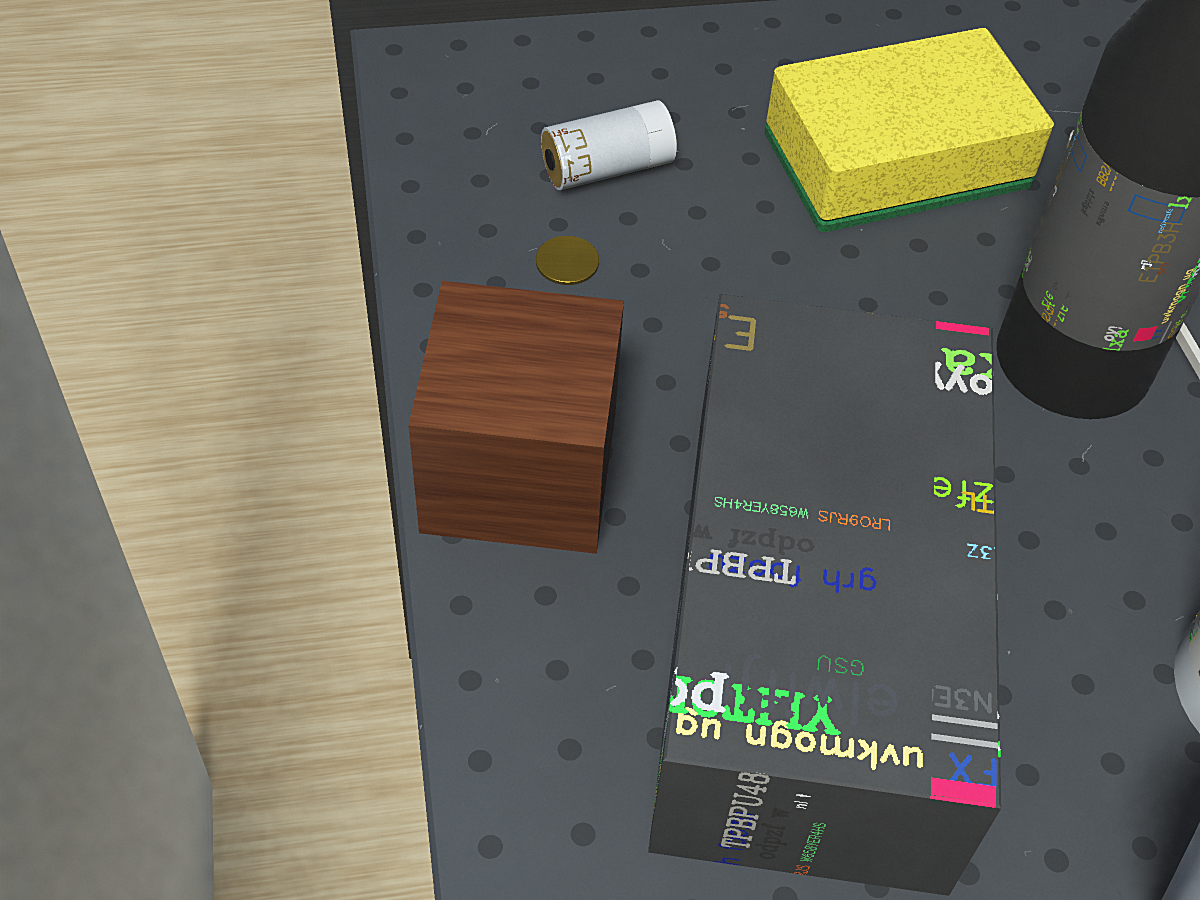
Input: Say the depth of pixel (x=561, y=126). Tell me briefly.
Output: It's roughly 63.4 cm from the lens.
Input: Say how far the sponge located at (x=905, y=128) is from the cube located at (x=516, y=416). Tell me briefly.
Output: It's about 22.6 cm.
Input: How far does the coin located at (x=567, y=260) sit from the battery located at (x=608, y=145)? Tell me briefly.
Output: It's about 5.1 cm.
